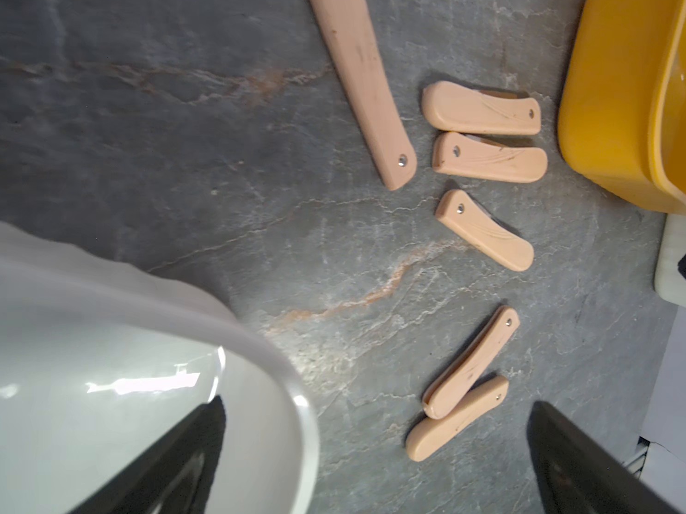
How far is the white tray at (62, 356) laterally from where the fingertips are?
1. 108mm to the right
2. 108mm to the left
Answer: 2
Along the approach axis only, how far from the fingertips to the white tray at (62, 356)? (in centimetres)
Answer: 2.0cm
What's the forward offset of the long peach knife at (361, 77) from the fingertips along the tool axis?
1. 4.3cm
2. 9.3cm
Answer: 2
